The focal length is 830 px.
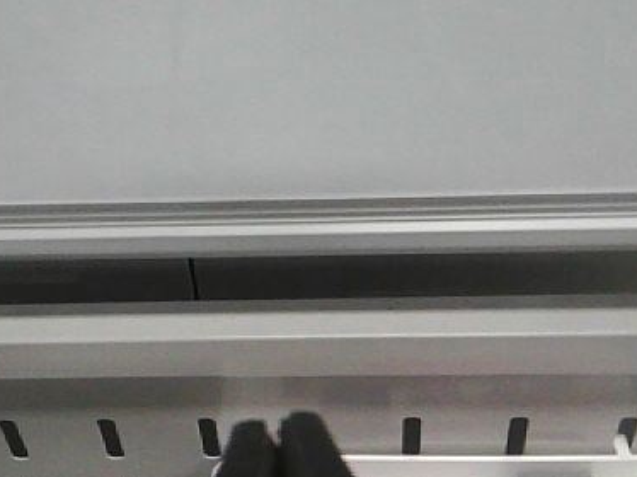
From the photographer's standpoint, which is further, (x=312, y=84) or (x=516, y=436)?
(x=516, y=436)

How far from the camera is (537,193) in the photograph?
253mm

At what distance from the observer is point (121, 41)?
22.4 centimetres

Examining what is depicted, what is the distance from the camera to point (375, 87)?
0.763ft

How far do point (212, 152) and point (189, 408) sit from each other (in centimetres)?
12.0

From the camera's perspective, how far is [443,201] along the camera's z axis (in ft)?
0.83

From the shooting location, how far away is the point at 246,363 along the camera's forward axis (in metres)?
0.29

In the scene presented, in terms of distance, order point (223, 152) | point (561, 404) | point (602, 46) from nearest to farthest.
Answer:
point (602, 46) → point (223, 152) → point (561, 404)

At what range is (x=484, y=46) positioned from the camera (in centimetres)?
22.5

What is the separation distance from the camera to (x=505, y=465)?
33.6 cm

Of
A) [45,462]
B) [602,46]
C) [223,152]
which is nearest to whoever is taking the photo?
[602,46]

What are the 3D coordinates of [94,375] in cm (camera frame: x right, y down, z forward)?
(-8.0, 4.9, 29.6)

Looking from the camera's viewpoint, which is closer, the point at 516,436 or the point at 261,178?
the point at 261,178

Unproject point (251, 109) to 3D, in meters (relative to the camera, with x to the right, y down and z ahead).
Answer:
(-0.019, -0.037, 0.237)

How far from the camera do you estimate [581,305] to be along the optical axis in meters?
0.29

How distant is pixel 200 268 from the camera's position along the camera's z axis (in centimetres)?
27.3

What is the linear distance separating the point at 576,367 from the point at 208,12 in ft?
0.56

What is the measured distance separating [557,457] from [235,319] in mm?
144

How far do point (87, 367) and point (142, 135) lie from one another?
0.10 m

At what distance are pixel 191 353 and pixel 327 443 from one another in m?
0.19

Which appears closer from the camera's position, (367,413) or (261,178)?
(261,178)

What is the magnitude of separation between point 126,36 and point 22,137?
0.05 m

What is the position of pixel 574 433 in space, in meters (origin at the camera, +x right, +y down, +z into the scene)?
(0.100, 0.076, 0.330)
